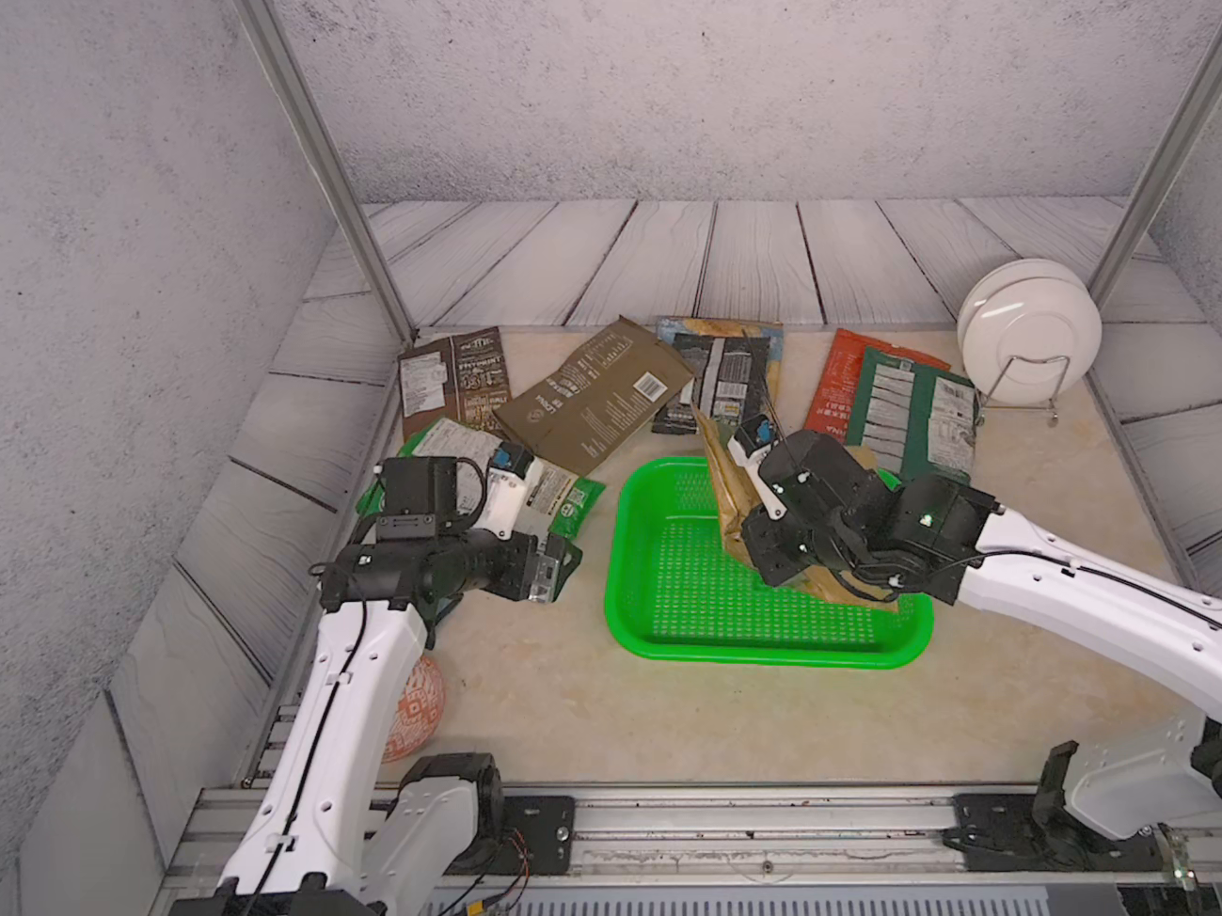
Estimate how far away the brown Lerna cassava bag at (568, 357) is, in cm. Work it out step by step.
Endpoints: (513, 400), (622, 314)
Actual size ≈ 23.0 cm
Size in pixels = √((622 - 513)² + (400 - 314)²) = 139 px
Focal length ≈ 710 px
Depth = focal length × actual size / size in pixels = 710 × 23.0 / 139 = 117.5 cm
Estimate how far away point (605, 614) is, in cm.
81.5
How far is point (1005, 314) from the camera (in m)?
1.018
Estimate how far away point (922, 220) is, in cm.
109.8
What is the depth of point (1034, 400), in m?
1.088
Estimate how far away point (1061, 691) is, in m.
0.841
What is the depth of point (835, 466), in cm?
54.1
